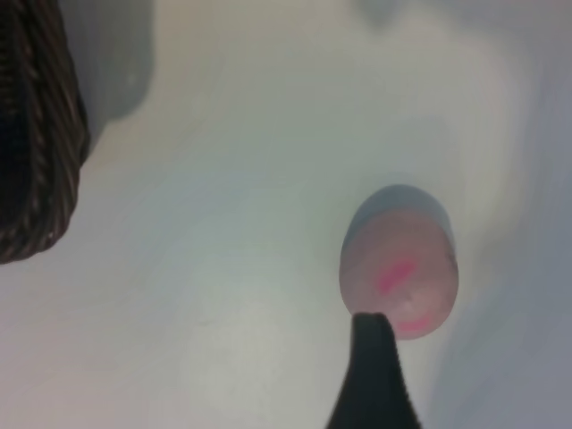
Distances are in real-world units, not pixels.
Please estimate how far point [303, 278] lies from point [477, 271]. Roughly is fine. Around 106 millimetres.
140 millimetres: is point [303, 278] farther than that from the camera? Yes.
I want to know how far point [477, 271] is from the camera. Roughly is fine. Around 281 millimetres.
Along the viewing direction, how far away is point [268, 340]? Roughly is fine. Around 284 millimetres.
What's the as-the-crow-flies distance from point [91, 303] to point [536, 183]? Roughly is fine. Around 275 millimetres.
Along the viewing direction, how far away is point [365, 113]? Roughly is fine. Around 265 millimetres.
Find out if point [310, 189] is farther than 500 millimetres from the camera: No.
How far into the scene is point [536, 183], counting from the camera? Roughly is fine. Around 272 millimetres.
